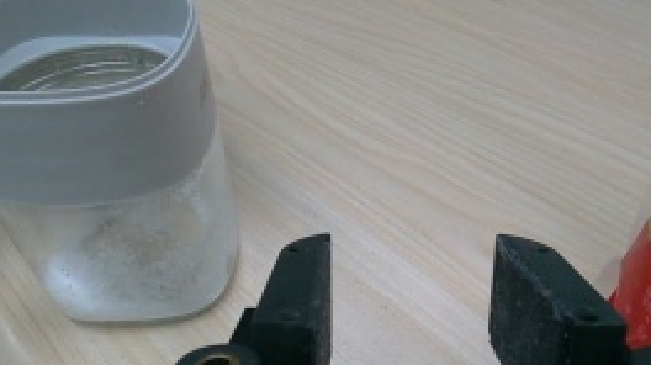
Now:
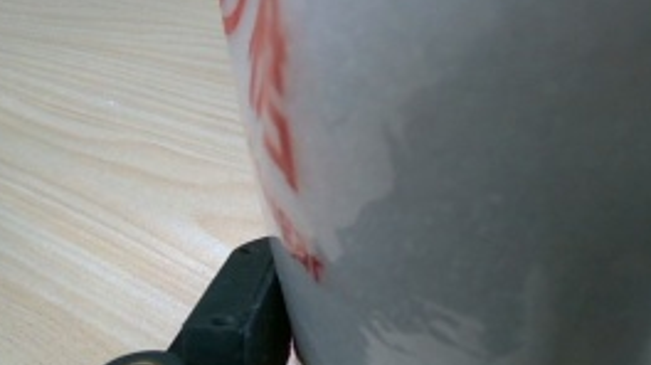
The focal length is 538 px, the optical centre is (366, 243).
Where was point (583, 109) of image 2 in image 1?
out of view
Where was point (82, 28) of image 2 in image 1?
[342, 35]
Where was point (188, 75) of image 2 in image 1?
[446, 106]
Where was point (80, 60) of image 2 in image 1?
[348, 69]
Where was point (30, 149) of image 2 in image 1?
[329, 150]
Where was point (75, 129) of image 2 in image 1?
[361, 139]
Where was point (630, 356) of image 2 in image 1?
out of view
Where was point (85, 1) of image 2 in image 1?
[337, 5]
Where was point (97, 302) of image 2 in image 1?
[417, 301]
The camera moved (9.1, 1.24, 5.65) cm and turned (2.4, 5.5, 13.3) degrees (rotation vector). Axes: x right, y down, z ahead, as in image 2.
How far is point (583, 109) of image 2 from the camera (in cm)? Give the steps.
In image 1: out of view, so can't triangulate
Depth by eye ≈ 4.2 cm
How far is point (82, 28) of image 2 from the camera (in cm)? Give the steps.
In image 1: (342, 35)
Lens distortion: small
With the camera's turn undone = (342, 35) rotated by (-2.4, -5.5, -13.3) degrees = (246, 75)
Shift in x = 246 − 82 = 164 px
Pixels from centre = 246 − 366 = -120 px
Depth = (focal length × move right − pixels from centre × move ahead) ÷ shift = (538 × 9.1 − (-120) × 5.65) ÷ 164 = (4895.8 − (-678)) ÷ 164 = 5573.8 ÷ 164 = 34.0 cm
